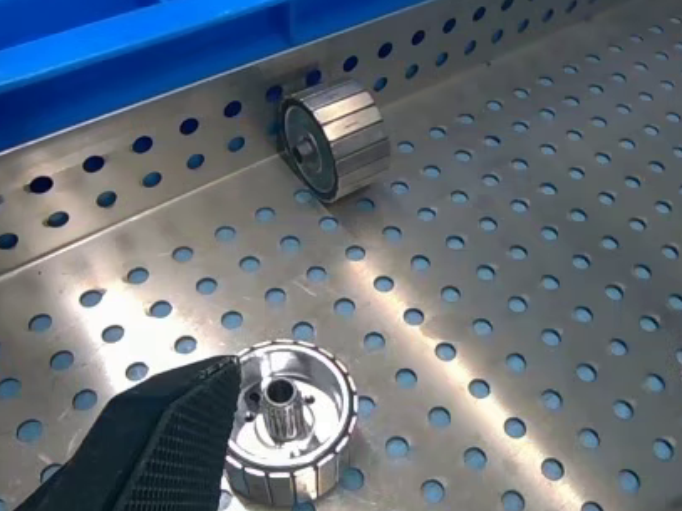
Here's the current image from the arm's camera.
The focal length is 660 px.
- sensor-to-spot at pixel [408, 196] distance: 255 millimeters.
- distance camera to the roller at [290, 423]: 170 millimeters.
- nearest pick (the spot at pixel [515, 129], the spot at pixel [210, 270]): The spot at pixel [210, 270].
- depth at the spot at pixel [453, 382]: 206 millimeters.
